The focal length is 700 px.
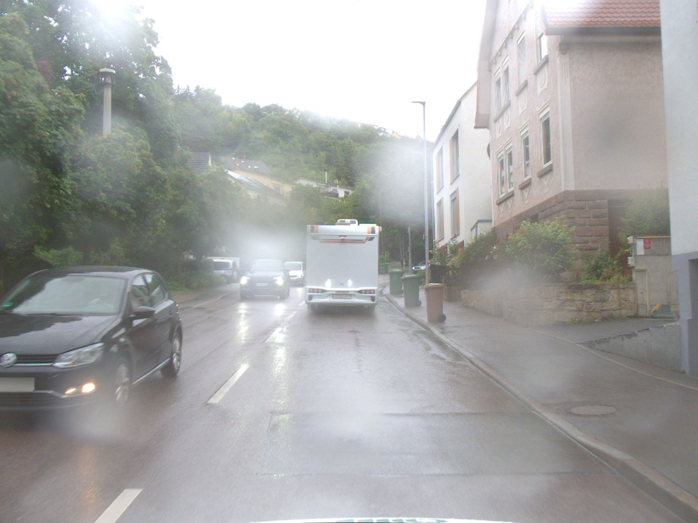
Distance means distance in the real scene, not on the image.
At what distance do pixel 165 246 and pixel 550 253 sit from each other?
21.4 metres

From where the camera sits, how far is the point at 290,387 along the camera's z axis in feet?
29.1

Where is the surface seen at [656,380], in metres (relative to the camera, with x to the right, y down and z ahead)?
(3.77, 1.39, 8.61)

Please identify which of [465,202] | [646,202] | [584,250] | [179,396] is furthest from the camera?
[465,202]

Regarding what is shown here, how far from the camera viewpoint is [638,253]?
15.3 m

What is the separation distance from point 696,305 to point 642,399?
5.33 m

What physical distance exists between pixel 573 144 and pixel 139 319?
14.0 meters

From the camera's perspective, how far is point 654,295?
49.9ft

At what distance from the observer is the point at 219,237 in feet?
112

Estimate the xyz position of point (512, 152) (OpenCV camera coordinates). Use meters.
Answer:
(5.53, -3.54, 23.81)

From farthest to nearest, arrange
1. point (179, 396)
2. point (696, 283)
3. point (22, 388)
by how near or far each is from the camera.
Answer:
1. point (696, 283)
2. point (179, 396)
3. point (22, 388)

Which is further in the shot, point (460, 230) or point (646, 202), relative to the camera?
point (460, 230)

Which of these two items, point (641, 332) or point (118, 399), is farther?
point (641, 332)

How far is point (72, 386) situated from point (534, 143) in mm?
17263

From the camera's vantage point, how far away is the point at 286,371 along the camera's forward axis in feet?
33.0

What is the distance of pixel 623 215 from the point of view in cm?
1800

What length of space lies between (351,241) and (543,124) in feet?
21.5

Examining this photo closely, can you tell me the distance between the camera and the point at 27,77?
35.3 feet

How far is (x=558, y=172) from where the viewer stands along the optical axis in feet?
62.8

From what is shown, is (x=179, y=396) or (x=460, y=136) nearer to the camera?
(x=179, y=396)

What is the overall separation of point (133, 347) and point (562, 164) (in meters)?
14.3

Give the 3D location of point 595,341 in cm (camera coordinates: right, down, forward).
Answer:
(429, 133, 1224)

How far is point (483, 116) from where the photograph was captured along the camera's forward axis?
27254 millimetres
